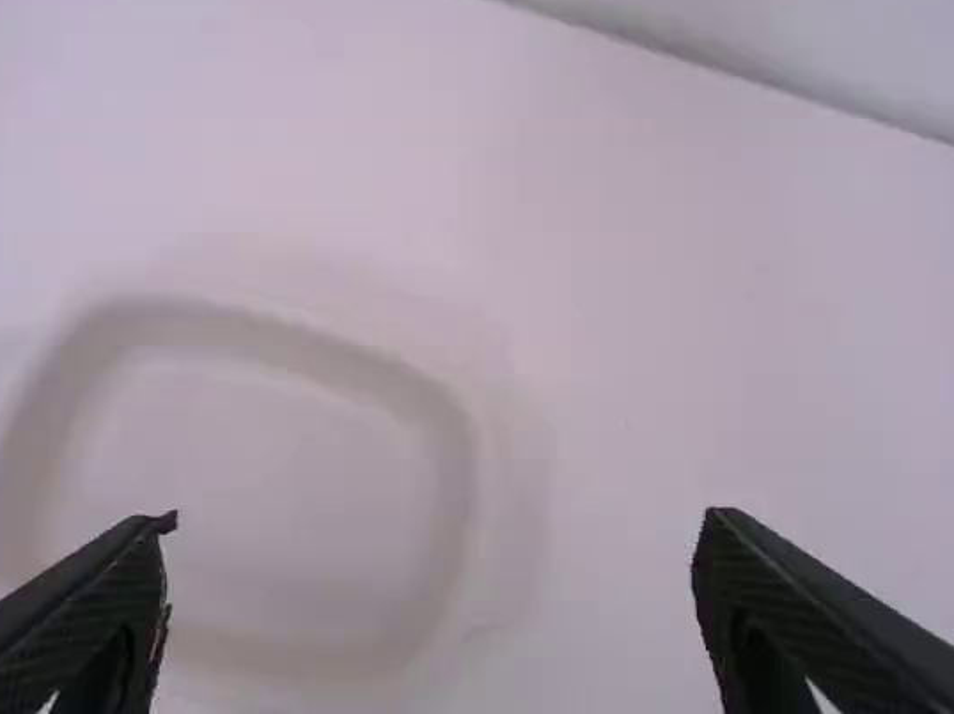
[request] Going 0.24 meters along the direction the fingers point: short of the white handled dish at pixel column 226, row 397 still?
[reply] No.
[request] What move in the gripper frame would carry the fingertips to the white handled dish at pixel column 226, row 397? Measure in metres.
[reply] Left 0.095 meters; down 0.107 meters; forward 0.194 meters.
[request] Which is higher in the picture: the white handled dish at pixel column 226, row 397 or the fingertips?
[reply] The white handled dish at pixel column 226, row 397.
